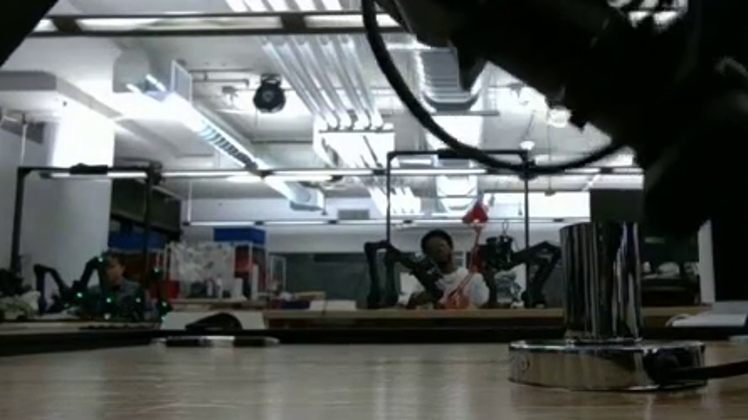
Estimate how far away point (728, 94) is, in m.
0.226
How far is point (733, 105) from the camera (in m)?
0.210
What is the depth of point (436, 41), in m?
0.336
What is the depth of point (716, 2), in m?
0.251
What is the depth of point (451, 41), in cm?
29.4
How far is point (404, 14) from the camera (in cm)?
32.3
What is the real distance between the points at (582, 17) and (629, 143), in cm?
7.0
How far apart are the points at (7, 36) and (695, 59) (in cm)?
43.7
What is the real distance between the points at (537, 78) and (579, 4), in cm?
4.1
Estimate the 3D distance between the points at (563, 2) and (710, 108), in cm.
10.3
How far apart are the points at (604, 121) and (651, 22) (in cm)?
5.9
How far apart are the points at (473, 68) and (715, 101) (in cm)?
12.6
